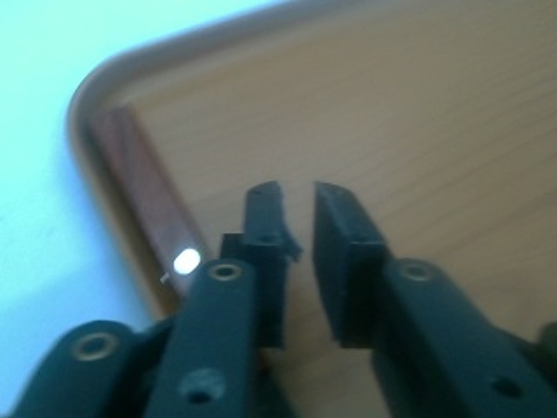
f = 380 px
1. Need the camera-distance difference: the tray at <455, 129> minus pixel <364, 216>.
~3.0 inches
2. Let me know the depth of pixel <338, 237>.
~3.3 inches
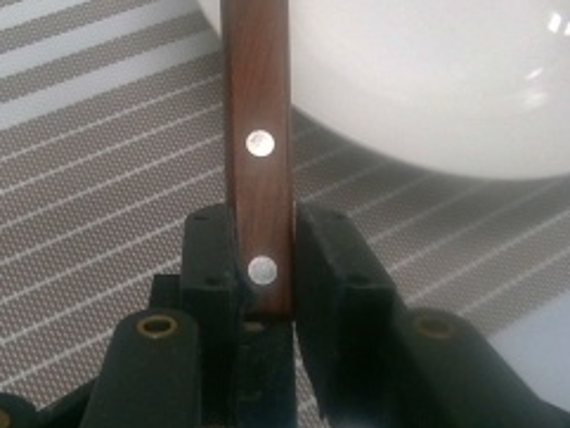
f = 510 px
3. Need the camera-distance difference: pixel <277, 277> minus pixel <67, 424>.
~1.5 inches
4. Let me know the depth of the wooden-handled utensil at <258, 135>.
~4.1 inches
